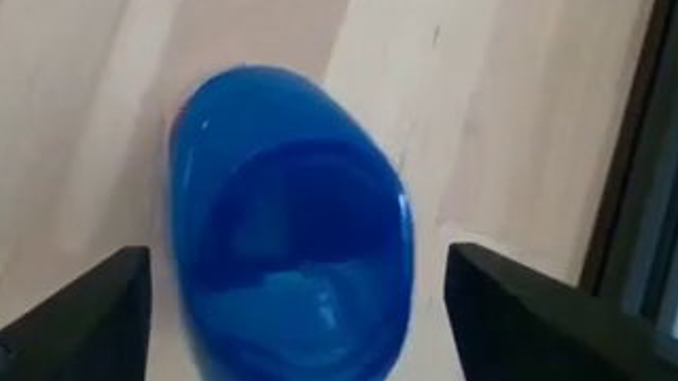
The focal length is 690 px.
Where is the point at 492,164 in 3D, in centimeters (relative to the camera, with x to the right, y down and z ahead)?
(4.6, -0.8, 21.7)

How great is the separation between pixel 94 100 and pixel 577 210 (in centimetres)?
15.1

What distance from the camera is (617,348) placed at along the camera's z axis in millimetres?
74

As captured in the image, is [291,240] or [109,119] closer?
[291,240]

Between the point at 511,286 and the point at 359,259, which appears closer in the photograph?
the point at 511,286

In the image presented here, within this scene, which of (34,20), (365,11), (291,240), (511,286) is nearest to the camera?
(511,286)

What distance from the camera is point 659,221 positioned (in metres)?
0.223

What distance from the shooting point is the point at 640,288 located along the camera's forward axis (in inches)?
8.70

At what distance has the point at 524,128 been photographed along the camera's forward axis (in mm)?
221

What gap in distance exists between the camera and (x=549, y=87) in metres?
0.224

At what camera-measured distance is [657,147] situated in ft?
0.734

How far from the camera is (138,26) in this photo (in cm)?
18.3

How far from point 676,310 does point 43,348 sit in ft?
0.664

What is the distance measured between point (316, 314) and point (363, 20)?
115 millimetres

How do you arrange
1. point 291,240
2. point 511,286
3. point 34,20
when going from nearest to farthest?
point 511,286 → point 291,240 → point 34,20

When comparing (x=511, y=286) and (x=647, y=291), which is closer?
(x=511, y=286)

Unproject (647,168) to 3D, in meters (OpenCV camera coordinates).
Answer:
(0.094, -0.007, 0.225)

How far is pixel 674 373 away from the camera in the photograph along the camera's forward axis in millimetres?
70

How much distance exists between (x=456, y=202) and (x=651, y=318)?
69 millimetres

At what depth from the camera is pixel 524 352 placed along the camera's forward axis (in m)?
0.088

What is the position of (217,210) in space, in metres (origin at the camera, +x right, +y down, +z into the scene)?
(-0.021, 0.003, 0.117)

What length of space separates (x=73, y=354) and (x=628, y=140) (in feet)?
0.661

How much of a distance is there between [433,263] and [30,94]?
0.412ft
